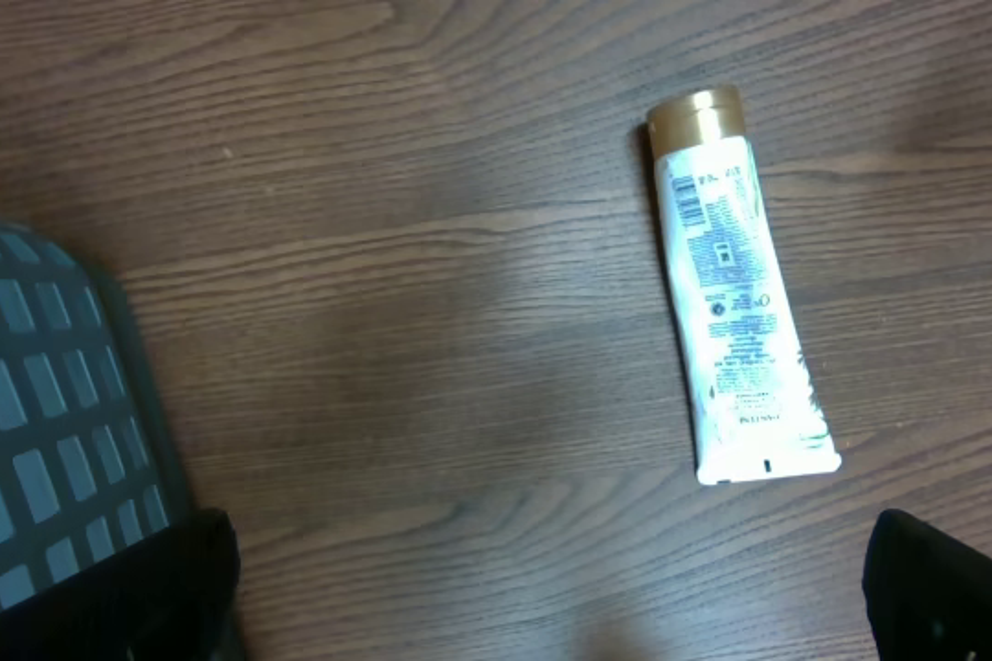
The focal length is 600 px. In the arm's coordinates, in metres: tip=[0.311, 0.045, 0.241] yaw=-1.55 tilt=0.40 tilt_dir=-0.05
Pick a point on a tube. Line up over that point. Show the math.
Tube: pixel (761, 425)
Going straight down, the gripper lands at: (526, 366)
Offset right in the image: about 0.125 m
Offset up in the image: about -0.028 m
Image right, in the arm's axes = (cos(yaw), sin(yaw)) = (cos(-1.55), sin(-1.55)) = (0.021, -1.000)
Image up, in the arm's axes = (-sin(yaw), cos(yaw)) = (1.000, 0.021)
Move = offset right * image right + offset up * image up = 0.125 * (0.021, -1.000) + (-0.028) * (1.000, 0.021) = (-0.025, -0.126) m
Target = tip + move = (0.311, 0.045) + (-0.025, -0.126) = (0.286, -0.081) m
Distance to move = sqrt((-0.025)^2 + (-0.126)^2) = 0.128 m
Lined up already (within 0.02 m)? 0.128 >= 0.02, so no
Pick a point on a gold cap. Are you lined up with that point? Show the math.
Gold cap: pixel (695, 120)
Going straight down, the gripper lands at: (526, 366)
Offset right in the image: about 0.083 m
Offset up in the image: about 0.127 m
Image right, in the arm's axes = (cos(yaw), sin(yaw)) = (cos(-1.55), sin(-1.55)) = (0.021, -1.000)
Image up, in the arm's axes = (-sin(yaw), cos(yaw)) = (1.000, 0.021)
Move = offset right * image right + offset up * image up = 0.083 * (0.021, -1.000) + 0.127 * (1.000, 0.021) = (0.129, -0.080) m
Target = tip + move = (0.311, 0.045) + (0.129, -0.080) = (0.440, -0.035) m
Distance to move = sqrt(0.129^2 + (-0.080)^2) = 0.152 m
Lined up (within 0.02 m)? 0.152 >= 0.02, so no
